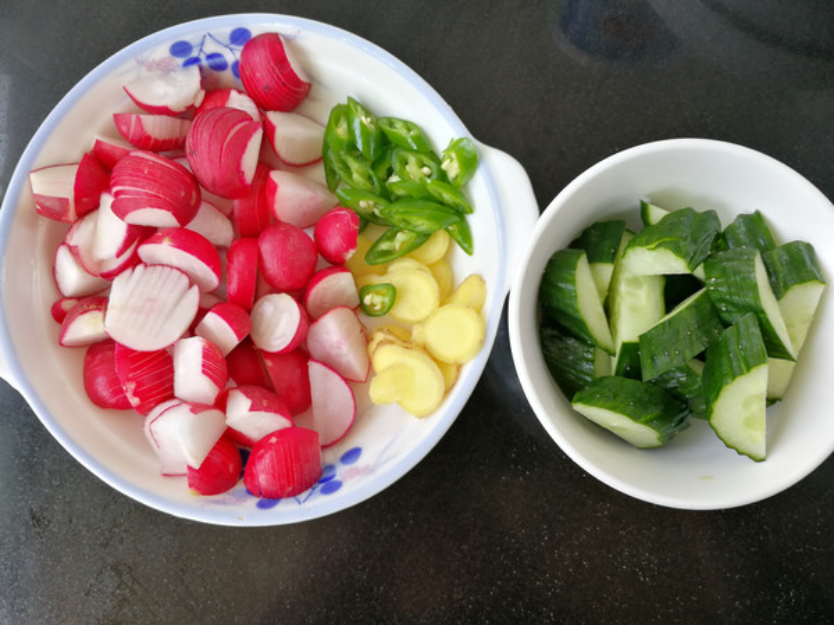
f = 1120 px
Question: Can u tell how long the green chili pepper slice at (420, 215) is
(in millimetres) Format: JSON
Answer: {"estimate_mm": 34}

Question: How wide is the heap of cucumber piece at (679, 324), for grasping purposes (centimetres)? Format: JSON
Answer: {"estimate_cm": 10.3}

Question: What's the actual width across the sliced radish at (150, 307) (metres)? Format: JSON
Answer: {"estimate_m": 0.037}

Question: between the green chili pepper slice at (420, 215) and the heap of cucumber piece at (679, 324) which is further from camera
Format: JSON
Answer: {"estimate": "green chili pepper slice"}

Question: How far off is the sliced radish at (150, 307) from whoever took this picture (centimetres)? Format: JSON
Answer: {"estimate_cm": 47.6}

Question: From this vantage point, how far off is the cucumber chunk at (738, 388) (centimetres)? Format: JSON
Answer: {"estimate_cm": 39.5}

